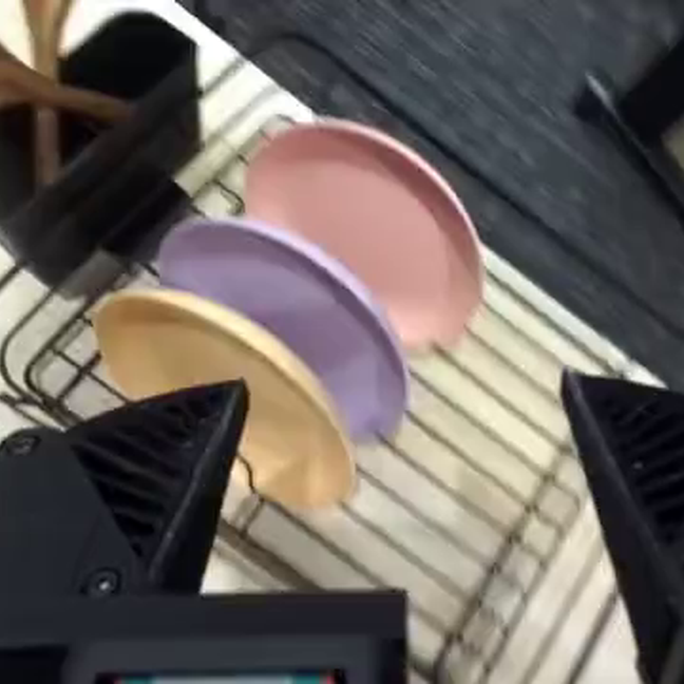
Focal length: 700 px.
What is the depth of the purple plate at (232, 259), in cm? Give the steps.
Real size ≈ 15.3 cm
Opposite edges: (187, 221), (405, 399)
Apparent size = √((405 − 187)² + (399 − 221)²) = 281 px
Depth = focal length × real size / apparent size = 700 × 15.3 / 281 = 38.1 cm
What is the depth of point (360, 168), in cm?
42.5
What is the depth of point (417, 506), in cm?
49.2
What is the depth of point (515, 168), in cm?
183.9
